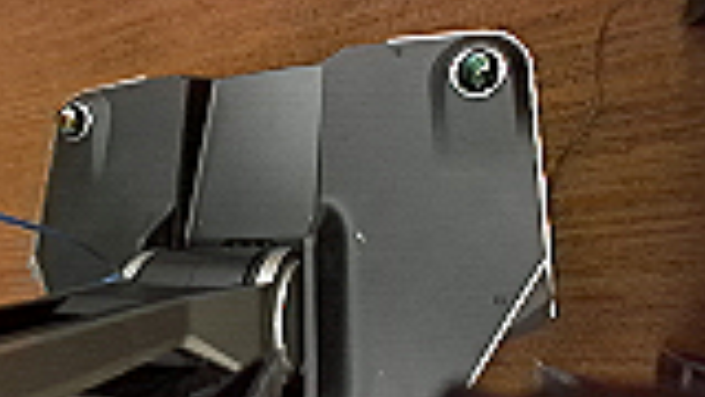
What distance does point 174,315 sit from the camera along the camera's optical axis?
0.833ft

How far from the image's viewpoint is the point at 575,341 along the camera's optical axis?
23.96 inches

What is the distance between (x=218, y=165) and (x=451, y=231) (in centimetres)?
31.9

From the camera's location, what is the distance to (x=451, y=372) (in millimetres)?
393

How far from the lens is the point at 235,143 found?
1.752 ft

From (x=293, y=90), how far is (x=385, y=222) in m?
0.226

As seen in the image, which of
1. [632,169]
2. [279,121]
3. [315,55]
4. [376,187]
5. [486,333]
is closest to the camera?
[486,333]

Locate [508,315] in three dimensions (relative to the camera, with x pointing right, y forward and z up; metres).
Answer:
(0.151, 0.387, -0.113)

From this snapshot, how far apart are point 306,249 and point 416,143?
6.43 inches

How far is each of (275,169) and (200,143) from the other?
0.391 feet

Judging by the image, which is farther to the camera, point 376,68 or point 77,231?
point 77,231

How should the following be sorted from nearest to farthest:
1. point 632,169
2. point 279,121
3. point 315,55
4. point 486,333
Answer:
point 486,333
point 279,121
point 632,169
point 315,55

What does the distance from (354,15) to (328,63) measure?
30.9 centimetres

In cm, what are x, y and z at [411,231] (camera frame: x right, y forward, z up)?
(6.2, 41.8, -3.5)

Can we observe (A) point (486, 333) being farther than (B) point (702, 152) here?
No

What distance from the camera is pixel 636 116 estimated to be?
23.63 inches

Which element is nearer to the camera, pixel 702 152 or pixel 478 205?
pixel 478 205

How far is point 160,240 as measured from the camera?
1.607ft

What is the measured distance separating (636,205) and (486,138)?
0.345m

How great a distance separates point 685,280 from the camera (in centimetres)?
57.9

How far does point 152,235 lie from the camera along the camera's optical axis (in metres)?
0.496

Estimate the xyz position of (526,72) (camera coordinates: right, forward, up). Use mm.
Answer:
(180, 414, 131)

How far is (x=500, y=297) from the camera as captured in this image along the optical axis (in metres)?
0.394
